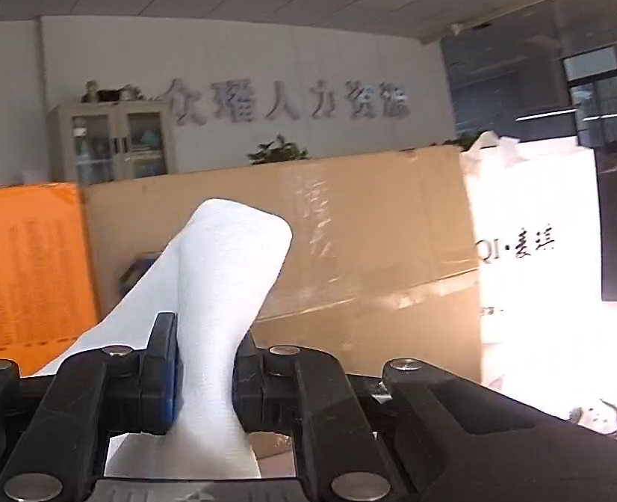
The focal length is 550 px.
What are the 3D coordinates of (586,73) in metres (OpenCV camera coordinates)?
(2.953, -1.689, 5.072)

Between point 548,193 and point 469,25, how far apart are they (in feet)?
18.119

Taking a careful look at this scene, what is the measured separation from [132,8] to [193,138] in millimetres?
1128

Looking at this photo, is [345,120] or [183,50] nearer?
[183,50]

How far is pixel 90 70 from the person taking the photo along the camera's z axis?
377.2cm

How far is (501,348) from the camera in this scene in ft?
2.136

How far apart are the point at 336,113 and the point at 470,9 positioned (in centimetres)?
176.4

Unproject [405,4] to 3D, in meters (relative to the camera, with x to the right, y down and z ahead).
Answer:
(0.968, -2.199, 4.729)

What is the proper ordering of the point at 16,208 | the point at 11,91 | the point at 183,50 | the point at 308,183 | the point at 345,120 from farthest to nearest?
the point at 345,120
the point at 183,50
the point at 11,91
the point at 308,183
the point at 16,208

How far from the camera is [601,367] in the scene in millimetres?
554

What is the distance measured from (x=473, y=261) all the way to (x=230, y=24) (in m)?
4.415

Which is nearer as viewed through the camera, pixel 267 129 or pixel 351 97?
pixel 267 129

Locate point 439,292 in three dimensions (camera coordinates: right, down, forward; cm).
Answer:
(14.3, 4.6, 59.6)

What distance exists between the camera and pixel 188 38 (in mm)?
4262

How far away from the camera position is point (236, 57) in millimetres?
4525

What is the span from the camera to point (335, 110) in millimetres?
5133

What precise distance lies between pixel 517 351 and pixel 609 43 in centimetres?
542.1

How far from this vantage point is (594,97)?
5.054 m

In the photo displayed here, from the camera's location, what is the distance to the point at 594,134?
5.107m

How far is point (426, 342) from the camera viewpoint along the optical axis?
0.591 meters

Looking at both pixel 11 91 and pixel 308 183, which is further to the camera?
pixel 11 91

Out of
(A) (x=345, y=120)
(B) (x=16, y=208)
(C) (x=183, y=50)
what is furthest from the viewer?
(A) (x=345, y=120)

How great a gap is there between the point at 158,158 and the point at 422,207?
3.423 meters
